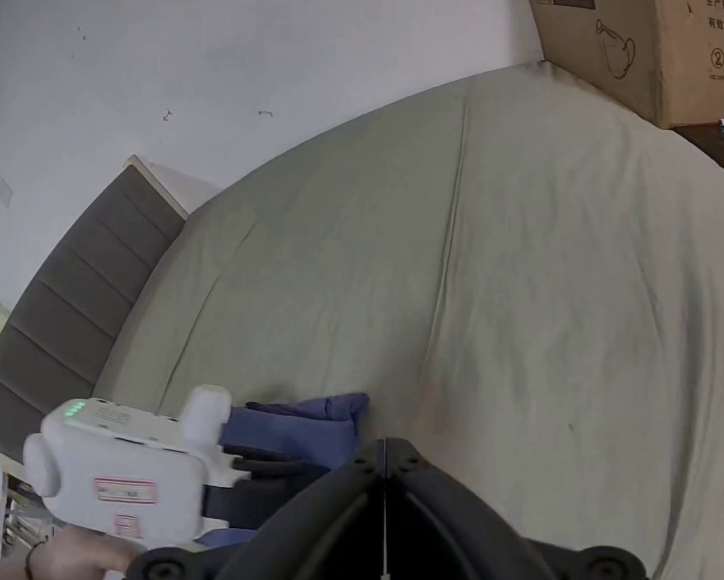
[request] Next: point (370, 192) or point (543, 415), which is closer to the camera? Format: JSON
[reply] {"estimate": "point (543, 415)"}
[request] Estimate the camera's range to point (291, 272). (Unit: millimetres) Format: JSON
[reply] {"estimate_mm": 514}
[request] what depth is point (527, 456) at
(Unit: millimetres) Format: JSON
[reply] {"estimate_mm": 201}
[request] Which object lies further away from the lens, point (323, 357) or point (249, 169)? Format: JSON
[reply] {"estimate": "point (249, 169)"}
[request] What distance is point (553, 294) from the camera at (millimetres)? Format: JSON
[reply] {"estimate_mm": 276}
[request] Say how far point (323, 357) is from point (527, 456). (Unit: millimetres) Format: JSON
[reply] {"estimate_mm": 243}
[request] need distance point (543, 415) to point (249, 169)
(Unit: millimetres) Format: JSON
[reply] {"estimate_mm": 1244}
